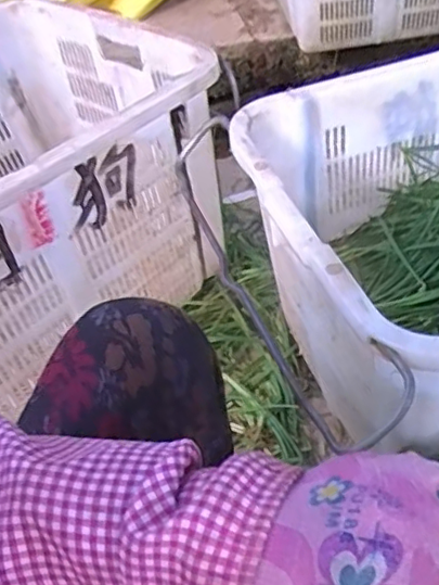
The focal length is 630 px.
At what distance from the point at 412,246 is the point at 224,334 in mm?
318

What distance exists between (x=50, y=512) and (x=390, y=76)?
0.748 meters

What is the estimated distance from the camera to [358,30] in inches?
57.64

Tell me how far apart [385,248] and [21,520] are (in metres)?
0.705

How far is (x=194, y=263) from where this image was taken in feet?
3.480

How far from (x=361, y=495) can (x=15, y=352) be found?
687 millimetres

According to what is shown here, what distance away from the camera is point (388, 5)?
142.9cm

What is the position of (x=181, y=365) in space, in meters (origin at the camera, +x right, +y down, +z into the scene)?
(-0.025, 0.053, 0.443)

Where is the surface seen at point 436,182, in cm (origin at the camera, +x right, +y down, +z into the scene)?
(33.1, -16.2, 95.7)

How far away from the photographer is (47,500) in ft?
0.879

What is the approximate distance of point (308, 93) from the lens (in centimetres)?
82.7

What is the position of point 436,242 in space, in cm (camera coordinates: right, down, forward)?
(29.2, -6.4, 83.1)

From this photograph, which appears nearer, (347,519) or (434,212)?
(347,519)

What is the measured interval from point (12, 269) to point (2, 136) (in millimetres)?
472

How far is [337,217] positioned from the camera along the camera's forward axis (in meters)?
0.940

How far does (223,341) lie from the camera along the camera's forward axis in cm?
98.6

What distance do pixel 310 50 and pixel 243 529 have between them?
4.679 ft

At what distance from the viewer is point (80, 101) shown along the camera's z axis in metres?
1.184

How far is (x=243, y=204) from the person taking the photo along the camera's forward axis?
4.257 ft
